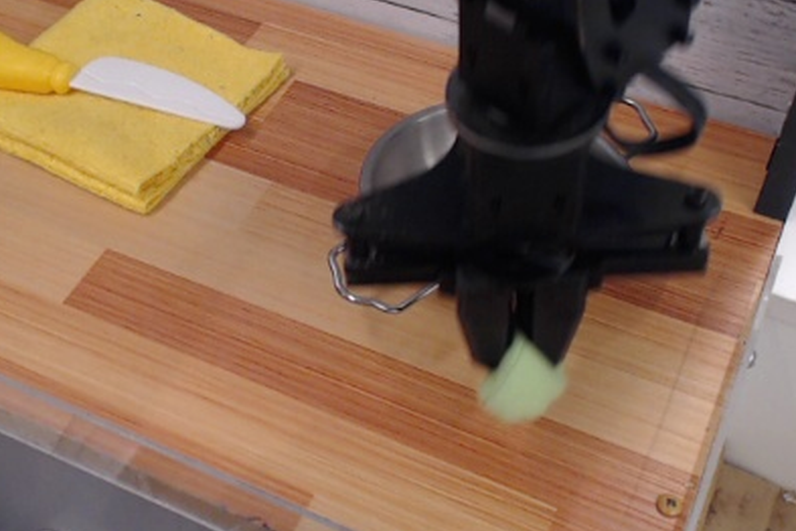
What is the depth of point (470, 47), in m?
0.292
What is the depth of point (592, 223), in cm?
33.2
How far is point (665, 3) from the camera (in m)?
0.277
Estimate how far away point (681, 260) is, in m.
0.347
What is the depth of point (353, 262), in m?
0.356
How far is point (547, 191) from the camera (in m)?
0.316
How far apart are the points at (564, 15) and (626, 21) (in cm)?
1.4
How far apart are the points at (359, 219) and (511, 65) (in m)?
0.076
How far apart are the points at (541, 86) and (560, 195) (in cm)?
4.7
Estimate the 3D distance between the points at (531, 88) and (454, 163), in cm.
7.1
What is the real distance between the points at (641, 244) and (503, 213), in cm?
5.0
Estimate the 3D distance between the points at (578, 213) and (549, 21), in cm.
7.1
